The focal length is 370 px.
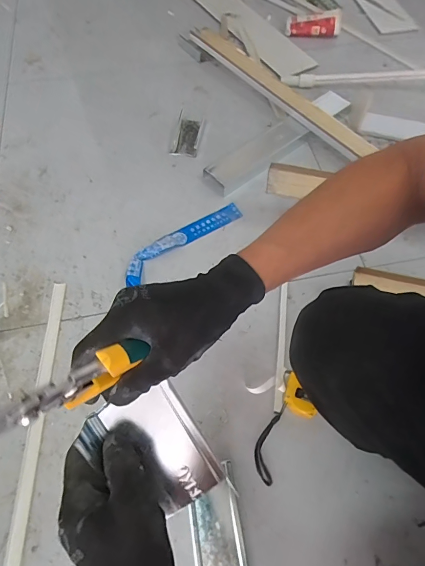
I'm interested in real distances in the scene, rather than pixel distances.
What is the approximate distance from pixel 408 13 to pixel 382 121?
0.456 m

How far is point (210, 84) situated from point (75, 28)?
16.48 inches

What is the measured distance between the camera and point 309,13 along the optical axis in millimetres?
1057

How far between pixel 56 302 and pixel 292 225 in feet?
1.836

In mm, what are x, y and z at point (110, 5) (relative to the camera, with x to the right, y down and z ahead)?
(-298, -813, 1068)

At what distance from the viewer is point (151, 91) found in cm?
96.6

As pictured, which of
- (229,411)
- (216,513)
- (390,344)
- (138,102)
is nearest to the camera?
(390,344)

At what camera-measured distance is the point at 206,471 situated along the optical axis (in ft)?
1.078

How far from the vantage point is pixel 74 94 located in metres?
0.942

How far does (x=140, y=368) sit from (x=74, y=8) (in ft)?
3.988

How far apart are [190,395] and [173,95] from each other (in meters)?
0.763

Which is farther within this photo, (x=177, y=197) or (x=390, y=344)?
(x=177, y=197)

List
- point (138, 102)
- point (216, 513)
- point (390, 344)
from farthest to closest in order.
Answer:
point (138, 102), point (216, 513), point (390, 344)

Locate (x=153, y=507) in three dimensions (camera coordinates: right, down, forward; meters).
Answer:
(-0.042, 0.159, 0.260)

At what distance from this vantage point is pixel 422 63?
106.3 cm

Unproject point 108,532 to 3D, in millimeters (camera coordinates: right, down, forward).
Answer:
(-68, 163, 238)

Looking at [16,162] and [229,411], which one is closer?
[229,411]

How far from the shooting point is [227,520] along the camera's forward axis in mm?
534

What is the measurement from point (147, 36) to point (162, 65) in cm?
11.9

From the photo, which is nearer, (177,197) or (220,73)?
(177,197)

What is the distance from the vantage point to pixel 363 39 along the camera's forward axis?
41.40 inches

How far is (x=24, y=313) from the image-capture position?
0.702 meters

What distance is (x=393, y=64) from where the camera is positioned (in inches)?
39.87
